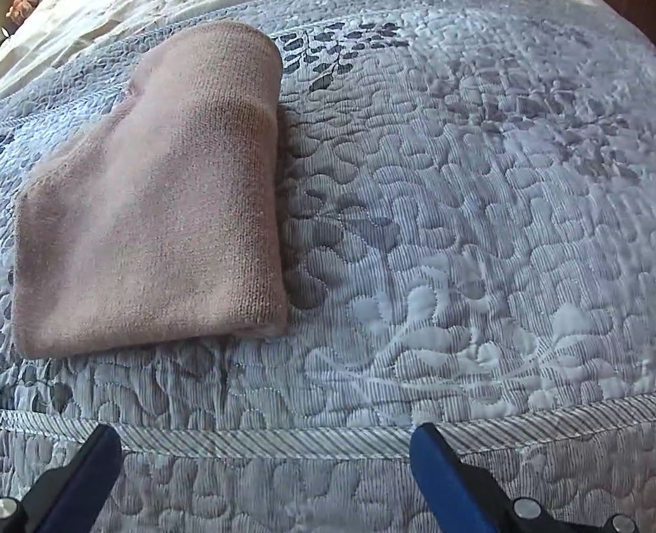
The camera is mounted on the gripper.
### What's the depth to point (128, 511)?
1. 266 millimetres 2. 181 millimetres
2

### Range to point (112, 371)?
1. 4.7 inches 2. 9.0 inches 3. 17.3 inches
2

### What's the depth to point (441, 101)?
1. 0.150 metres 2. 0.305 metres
2

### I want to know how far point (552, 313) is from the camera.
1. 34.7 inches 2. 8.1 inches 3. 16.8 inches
2

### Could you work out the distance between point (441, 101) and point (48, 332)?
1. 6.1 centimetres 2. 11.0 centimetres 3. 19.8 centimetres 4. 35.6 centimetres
4

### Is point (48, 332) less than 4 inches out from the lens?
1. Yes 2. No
2

